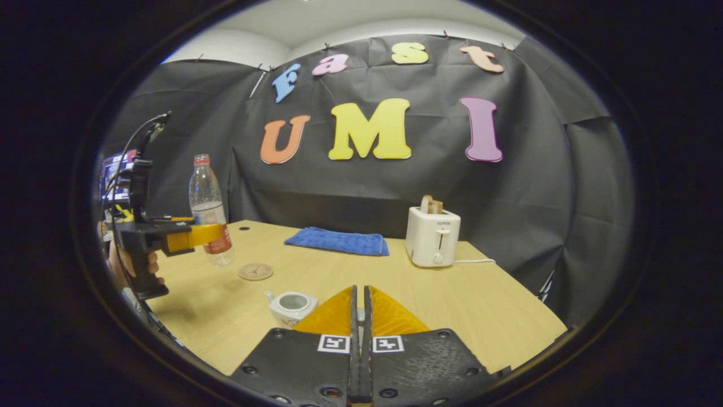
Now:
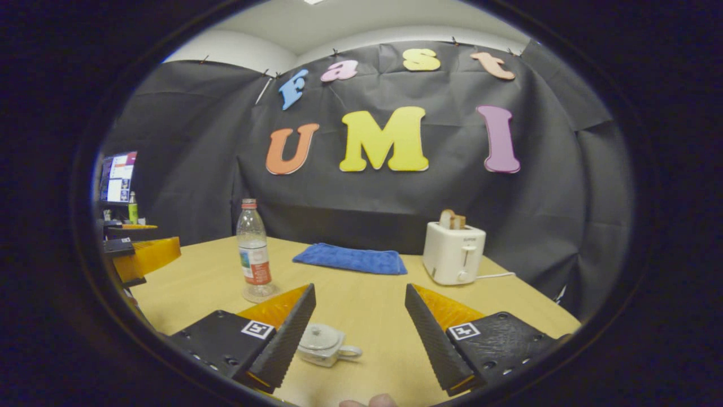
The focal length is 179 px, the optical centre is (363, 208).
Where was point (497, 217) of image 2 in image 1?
[479, 205]
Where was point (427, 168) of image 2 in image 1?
[410, 156]
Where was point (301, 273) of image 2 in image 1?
[291, 254]
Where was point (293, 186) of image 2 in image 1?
[285, 174]
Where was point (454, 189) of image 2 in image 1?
[436, 176]
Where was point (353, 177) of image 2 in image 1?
[341, 165]
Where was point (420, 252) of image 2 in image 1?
[403, 236]
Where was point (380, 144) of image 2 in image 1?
[366, 134]
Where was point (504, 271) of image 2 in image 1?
[483, 257]
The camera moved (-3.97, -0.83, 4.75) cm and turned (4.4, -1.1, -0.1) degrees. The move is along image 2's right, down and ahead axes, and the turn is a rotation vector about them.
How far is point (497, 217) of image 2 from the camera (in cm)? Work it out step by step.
In image 1: (479, 205)
Lens distortion: too large to triangulate
Estimated depth ≈ 52.0 cm
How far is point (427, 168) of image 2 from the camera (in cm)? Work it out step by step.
In image 1: (410, 156)
Lens distortion: too large to triangulate
Estimated depth ≈ 60.4 cm
